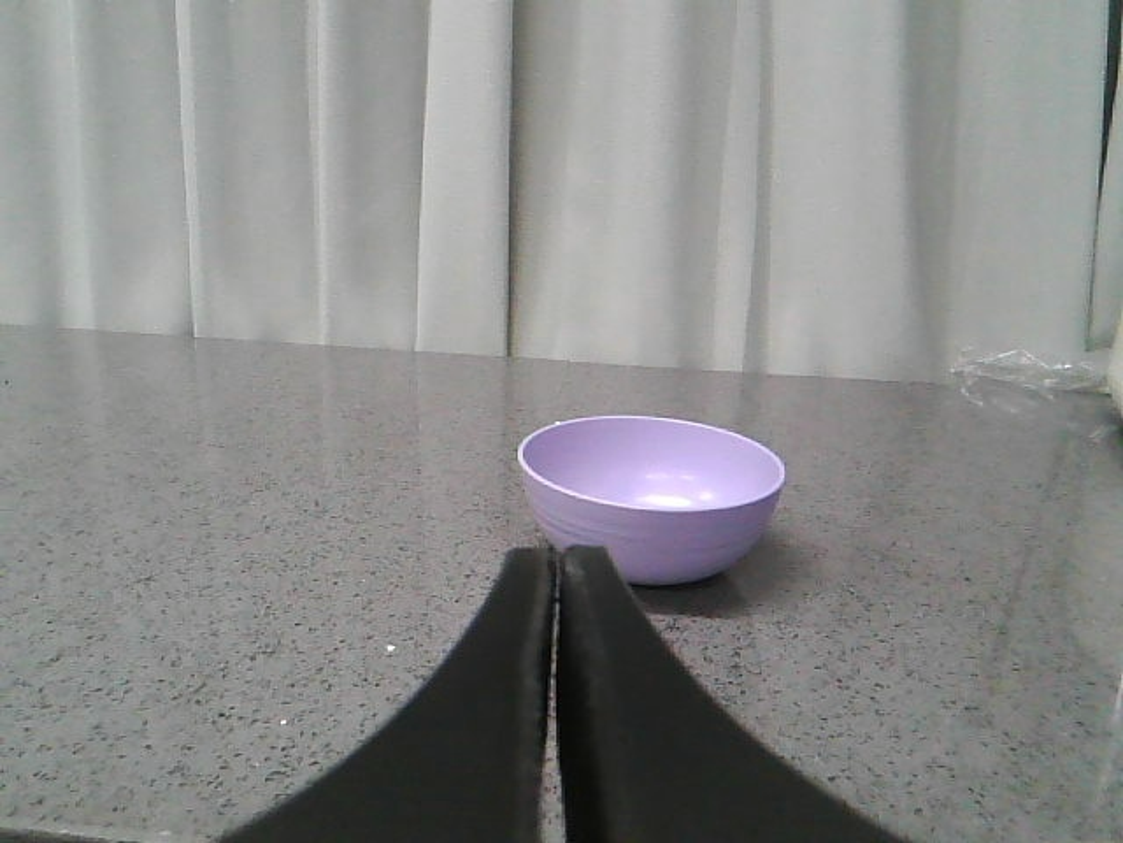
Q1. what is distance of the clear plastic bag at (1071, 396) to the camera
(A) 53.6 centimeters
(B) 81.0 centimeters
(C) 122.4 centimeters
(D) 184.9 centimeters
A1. B

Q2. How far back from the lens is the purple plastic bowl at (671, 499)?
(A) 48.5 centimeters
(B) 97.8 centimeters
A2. A

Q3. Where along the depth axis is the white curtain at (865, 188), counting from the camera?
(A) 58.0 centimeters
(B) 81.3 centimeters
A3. B

